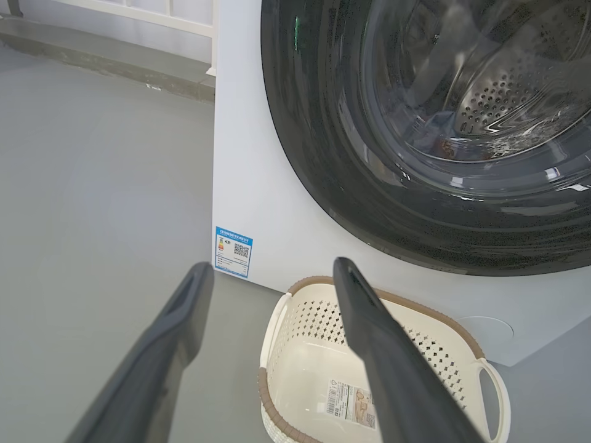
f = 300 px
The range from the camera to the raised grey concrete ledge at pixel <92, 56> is 101 cm.
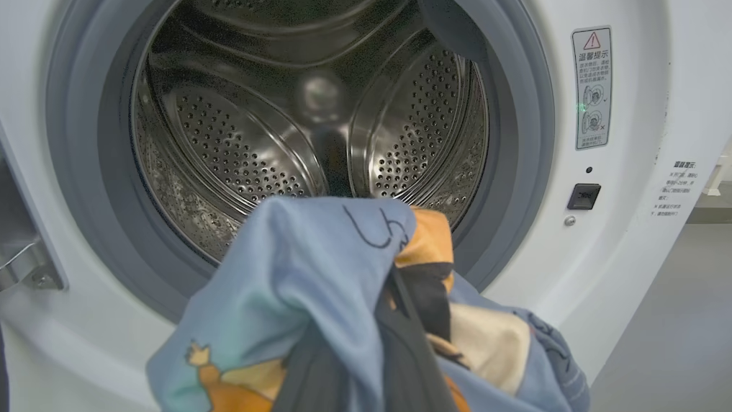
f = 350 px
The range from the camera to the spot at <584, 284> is 29 cm.
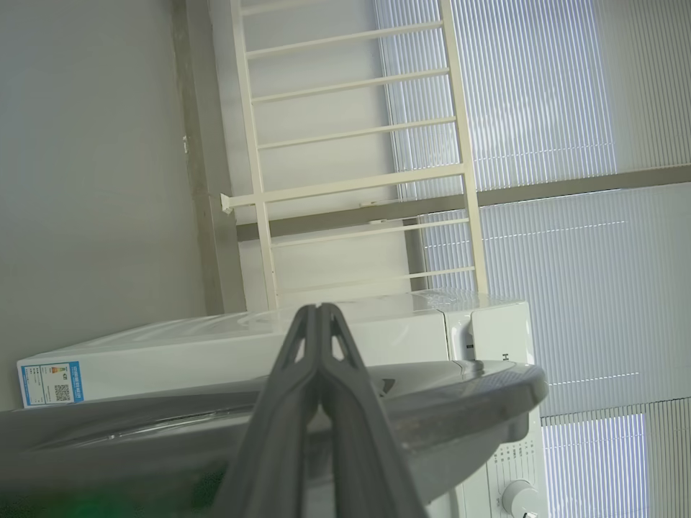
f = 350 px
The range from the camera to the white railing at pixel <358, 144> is 122 cm.
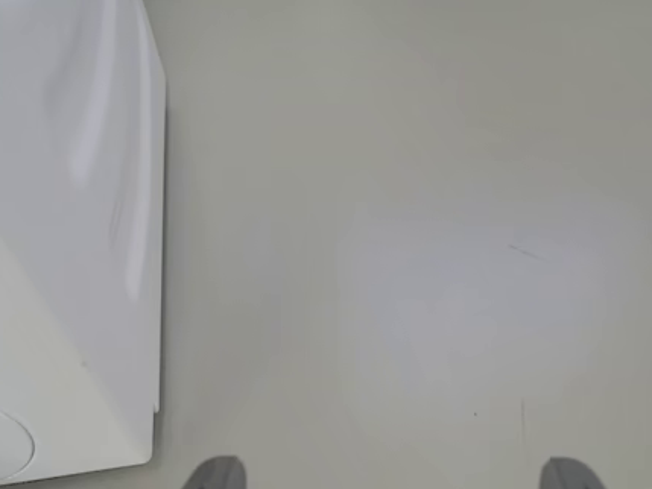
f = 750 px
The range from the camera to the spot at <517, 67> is 69 cm.
